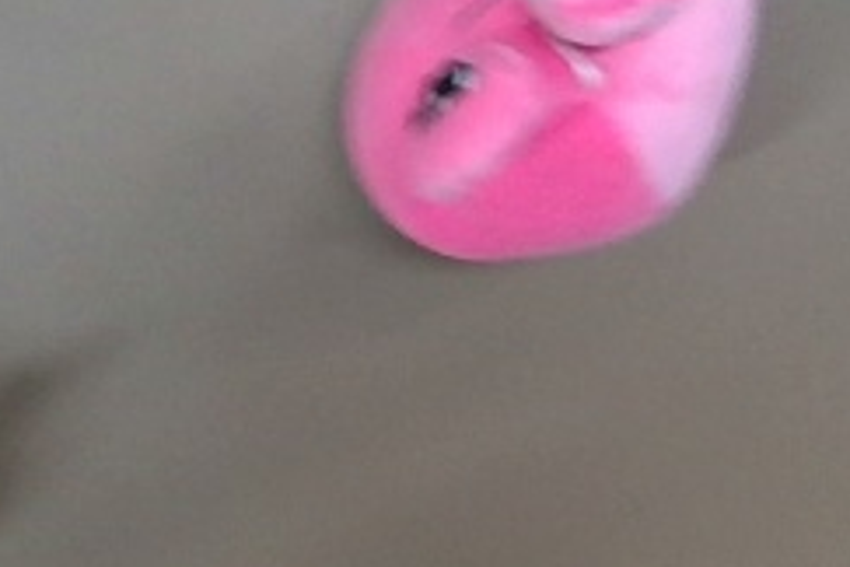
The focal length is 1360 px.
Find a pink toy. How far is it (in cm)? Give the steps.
Pixel: (547, 82)
Edges: (347, 139), (752, 4)
Size in the image = √((752 - 347)² + (139 - 4)²) = 427 px
Real size ≈ 19.6 cm
Depth = focal length × real size / size in the image = 1360 × 19.6 / 427 = 62.4 cm
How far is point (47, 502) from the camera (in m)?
0.734
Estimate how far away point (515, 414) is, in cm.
71.1
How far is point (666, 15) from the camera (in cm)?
56.1
